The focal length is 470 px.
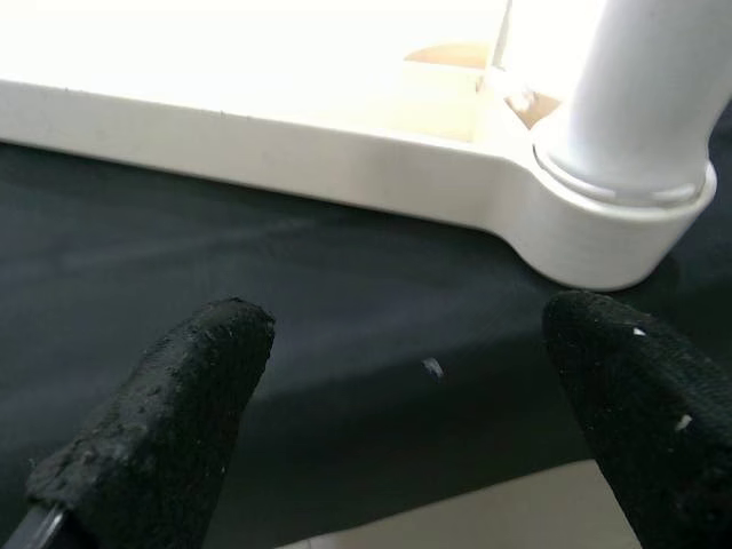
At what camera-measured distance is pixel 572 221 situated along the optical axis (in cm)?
16.8

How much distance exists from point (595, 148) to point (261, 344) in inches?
5.38

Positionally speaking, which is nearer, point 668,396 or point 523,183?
point 668,396

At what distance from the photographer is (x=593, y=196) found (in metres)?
0.165

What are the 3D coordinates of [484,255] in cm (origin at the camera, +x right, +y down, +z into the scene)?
(4.7, -0.8, 19.8)

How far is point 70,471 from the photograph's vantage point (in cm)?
5.3

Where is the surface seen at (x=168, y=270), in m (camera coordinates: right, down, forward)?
(-0.085, -0.002, 0.197)

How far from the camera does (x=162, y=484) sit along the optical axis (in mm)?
60

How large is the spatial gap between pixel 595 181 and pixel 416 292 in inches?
3.00

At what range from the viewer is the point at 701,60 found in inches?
5.48

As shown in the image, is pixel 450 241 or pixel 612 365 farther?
pixel 450 241

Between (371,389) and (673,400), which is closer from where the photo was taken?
(673,400)

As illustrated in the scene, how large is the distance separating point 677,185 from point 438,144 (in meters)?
0.084

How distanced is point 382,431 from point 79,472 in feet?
0.442

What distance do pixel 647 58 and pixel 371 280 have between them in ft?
0.390

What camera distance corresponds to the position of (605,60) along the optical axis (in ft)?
0.495

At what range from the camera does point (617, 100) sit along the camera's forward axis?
155mm

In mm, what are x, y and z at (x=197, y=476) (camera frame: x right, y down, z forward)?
(-25, 29, 69)

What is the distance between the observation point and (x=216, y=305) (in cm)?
8.8

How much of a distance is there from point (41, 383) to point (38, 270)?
2.23 inches

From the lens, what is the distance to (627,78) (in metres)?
0.149
